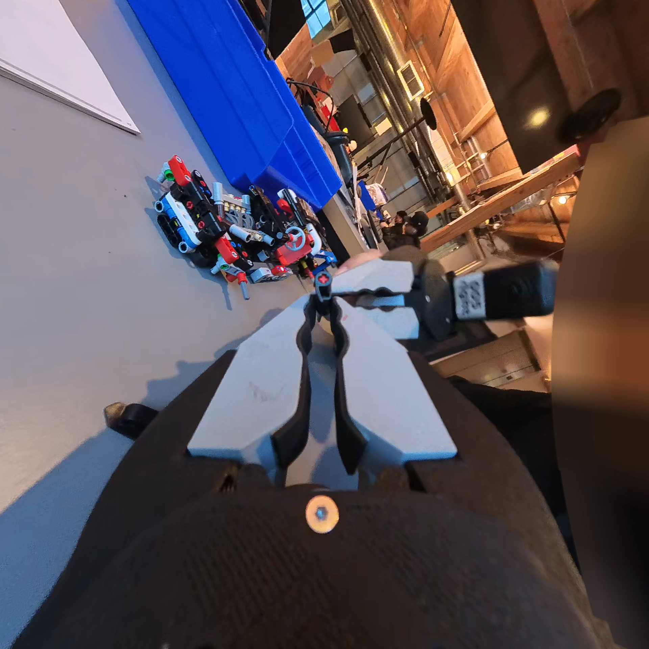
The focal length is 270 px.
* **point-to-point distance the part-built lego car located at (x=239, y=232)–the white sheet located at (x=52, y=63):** 15 cm
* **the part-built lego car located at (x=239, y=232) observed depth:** 21 cm
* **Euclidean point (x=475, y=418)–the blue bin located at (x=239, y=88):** 38 cm
